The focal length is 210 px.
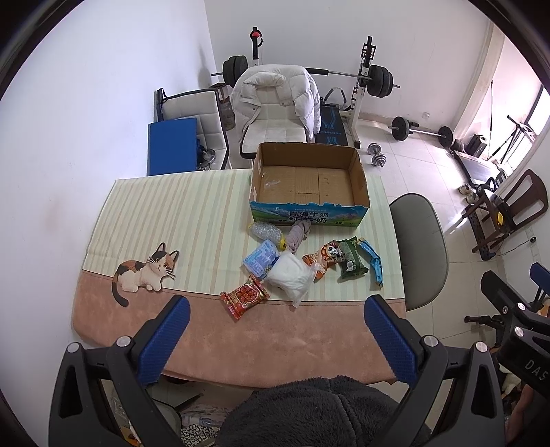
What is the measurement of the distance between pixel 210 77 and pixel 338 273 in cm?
220.4

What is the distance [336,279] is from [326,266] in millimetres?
50

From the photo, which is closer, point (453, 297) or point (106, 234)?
point (106, 234)

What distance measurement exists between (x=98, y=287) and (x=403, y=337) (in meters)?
0.913

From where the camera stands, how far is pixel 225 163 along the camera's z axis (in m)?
1.290

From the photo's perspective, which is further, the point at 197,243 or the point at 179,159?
the point at 179,159

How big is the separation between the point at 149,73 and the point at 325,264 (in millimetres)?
1424

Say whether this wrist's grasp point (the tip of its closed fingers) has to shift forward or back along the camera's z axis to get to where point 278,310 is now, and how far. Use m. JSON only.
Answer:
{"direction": "forward", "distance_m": 0.422}

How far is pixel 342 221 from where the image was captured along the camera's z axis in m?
0.636

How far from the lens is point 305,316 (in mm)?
542

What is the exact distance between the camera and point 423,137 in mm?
2057

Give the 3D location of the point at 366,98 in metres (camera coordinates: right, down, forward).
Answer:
(1.025, -1.552, 1.890)

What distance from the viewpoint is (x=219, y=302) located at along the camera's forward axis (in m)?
0.567

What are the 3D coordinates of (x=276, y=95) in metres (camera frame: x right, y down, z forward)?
(0.004, -0.996, 1.284)

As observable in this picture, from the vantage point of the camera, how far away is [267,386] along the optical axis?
1.494ft

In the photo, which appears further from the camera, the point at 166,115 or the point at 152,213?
the point at 166,115

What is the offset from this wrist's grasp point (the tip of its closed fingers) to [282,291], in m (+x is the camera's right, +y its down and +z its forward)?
(0.016, 0.125, 0.445)

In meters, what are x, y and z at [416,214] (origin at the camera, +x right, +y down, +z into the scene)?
(0.466, -0.067, 0.589)

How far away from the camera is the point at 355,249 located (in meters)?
0.579

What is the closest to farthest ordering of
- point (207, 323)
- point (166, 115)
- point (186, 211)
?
point (207, 323), point (186, 211), point (166, 115)

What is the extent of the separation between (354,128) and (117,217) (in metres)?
2.229

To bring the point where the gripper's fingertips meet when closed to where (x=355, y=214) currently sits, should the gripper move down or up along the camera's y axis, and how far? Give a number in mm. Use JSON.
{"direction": "up", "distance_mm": 93}

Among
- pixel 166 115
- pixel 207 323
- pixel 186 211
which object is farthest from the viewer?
pixel 166 115

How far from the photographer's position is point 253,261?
581 millimetres

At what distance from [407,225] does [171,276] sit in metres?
0.801

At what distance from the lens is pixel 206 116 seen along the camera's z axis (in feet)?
3.660

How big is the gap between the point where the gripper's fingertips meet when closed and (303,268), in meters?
0.435
